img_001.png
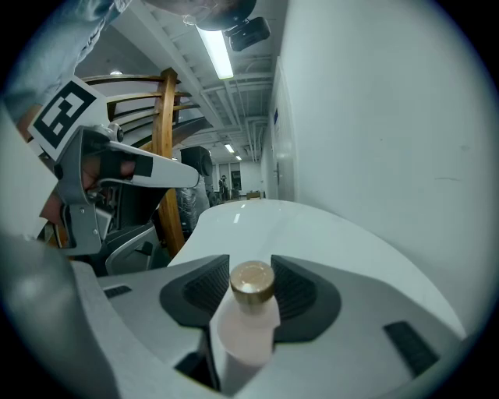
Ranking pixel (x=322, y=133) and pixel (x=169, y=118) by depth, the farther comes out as pixel (x=169, y=118).
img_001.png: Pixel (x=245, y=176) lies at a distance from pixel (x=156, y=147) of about 1985 millimetres.
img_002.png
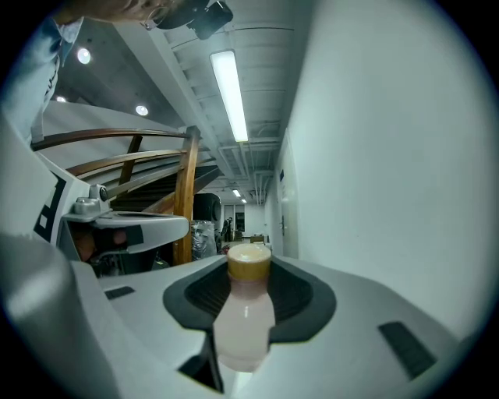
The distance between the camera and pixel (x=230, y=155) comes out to 2158 millimetres.
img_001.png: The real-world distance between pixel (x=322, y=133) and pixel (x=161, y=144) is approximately 1202 millimetres.
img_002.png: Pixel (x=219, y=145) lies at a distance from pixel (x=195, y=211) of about 1299 millimetres.
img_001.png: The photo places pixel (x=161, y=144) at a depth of 853 millimetres.
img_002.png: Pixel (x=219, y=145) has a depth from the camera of 1793 millimetres.
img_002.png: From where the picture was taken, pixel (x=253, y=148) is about 1778 millimetres away.
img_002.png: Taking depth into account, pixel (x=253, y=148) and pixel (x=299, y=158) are 1003 millimetres apart.
